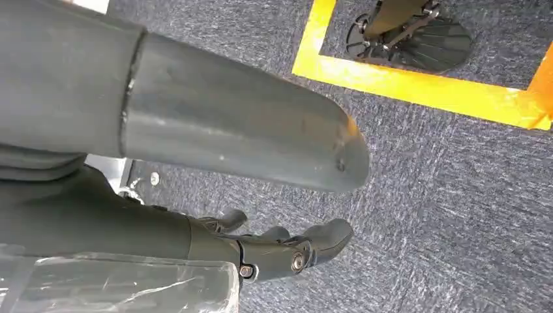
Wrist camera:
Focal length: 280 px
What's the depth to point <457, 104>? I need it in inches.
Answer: About 21.2 inches from the camera.
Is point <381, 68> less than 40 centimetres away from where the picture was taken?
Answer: no
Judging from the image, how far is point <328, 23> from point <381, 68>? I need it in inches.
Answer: Around 7.3 inches, point to point.
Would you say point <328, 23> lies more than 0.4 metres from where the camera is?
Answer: yes
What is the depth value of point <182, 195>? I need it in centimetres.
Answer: Somewhere near 94.3 centimetres.
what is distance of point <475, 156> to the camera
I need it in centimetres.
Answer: It's 52.1 centimetres away.
